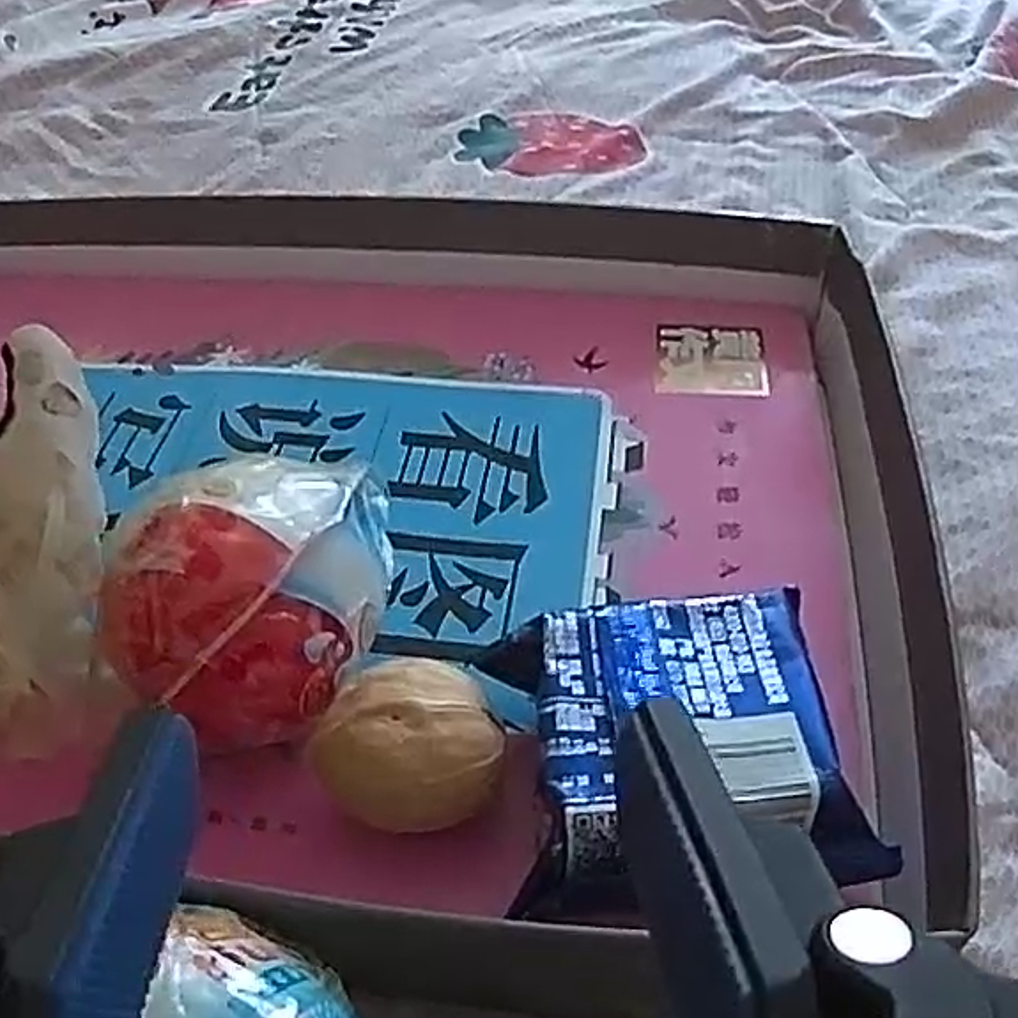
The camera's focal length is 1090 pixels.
**Question:** If someone blew on the red wrapped ball from the side facing away from the middle of the photo, which way would it drift in the image, left or right?
**Answer:** right

**Question:** Seen from the camera, which direction should I sweep my arm to get from the walnut over to the red wrapped ball: right or left?
**Answer:** left

